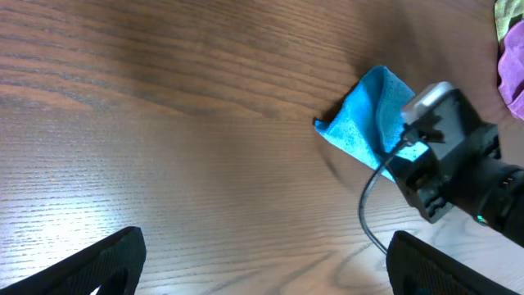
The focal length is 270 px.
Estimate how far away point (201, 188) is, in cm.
27.2
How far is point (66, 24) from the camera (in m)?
0.207
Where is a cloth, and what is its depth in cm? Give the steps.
Location: (364, 130)
Opposite edges: (341, 149), (400, 79)
Size in the image = √((400 − 341)² + (149 − 79)²) = 92 px
Real size ≈ 12.4 cm
Distance = focal length × real size ÷ size in the image = 270 × 12.4 ÷ 92 = 36.4 cm
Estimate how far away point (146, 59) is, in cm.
23.5
